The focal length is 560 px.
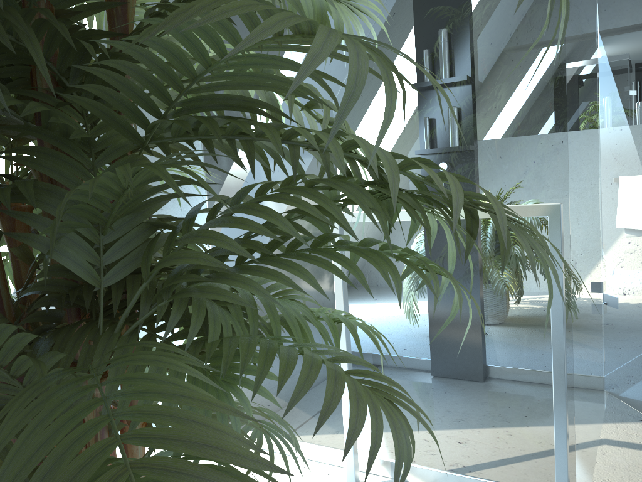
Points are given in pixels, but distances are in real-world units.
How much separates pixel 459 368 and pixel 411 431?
126 centimetres

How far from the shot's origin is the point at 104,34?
59cm

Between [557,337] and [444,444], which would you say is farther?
[444,444]

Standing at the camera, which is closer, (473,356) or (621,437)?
(473,356)

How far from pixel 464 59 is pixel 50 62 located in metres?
1.22

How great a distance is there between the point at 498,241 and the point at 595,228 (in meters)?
1.02

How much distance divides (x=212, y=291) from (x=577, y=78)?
2.23 m

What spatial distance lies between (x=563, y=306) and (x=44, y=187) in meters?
1.20

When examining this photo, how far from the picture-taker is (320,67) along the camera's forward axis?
68.3 inches

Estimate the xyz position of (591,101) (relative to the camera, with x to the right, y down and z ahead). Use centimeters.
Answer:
(110, -56, 226)

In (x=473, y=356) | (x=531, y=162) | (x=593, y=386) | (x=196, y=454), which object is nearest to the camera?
(x=196, y=454)

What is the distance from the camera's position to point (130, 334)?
52cm

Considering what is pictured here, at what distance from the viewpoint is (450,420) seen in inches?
65.1

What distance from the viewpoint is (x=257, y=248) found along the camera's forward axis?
497mm

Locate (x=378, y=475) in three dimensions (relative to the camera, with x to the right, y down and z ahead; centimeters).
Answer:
(19, 76, 180)

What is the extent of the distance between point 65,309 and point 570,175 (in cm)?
221

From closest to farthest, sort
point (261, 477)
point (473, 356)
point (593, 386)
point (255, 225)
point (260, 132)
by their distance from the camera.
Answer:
1. point (255, 225)
2. point (260, 132)
3. point (473, 356)
4. point (261, 477)
5. point (593, 386)

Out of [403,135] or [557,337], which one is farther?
[403,135]

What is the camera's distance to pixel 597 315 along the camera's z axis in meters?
2.34

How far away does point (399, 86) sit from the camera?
1.61 metres

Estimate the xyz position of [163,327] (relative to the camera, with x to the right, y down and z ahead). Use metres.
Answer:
(-0.15, 0.08, 0.54)

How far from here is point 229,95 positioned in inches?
19.6

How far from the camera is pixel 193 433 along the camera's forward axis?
316mm
